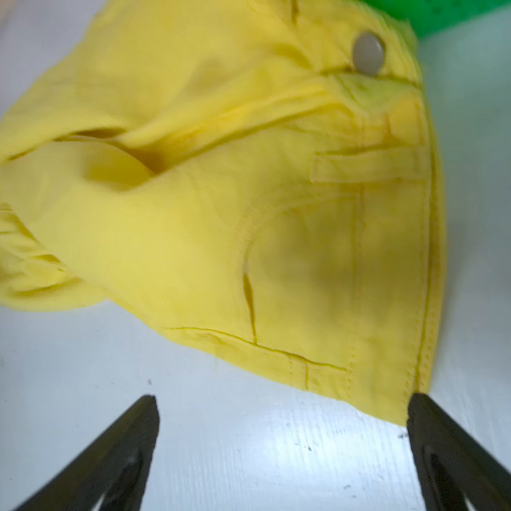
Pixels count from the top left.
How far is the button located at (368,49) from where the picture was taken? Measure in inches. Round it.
Approximately 6 inches.
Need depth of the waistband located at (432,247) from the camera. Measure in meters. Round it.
Approximately 0.14 meters.
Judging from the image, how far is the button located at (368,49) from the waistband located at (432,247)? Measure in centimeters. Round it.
Approximately 10 centimeters.
